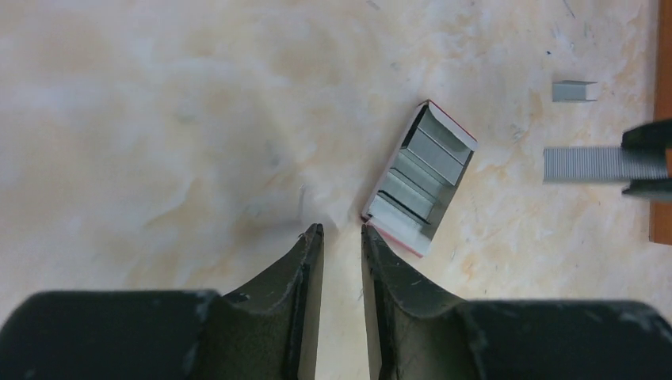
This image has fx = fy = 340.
the surface at (166, 185) observed depth:
0.134m
nearer item, the surface at (252, 216) vs the surface at (497, 135):
the surface at (252, 216)
distance from camera to the surface at (24, 157):
0.115m
the surface at (226, 151) camera depth:
0.143m
the surface at (399, 171) z-depth:
0.175m
the surface at (24, 157) distance from the surface at (166, 185):
0.044m
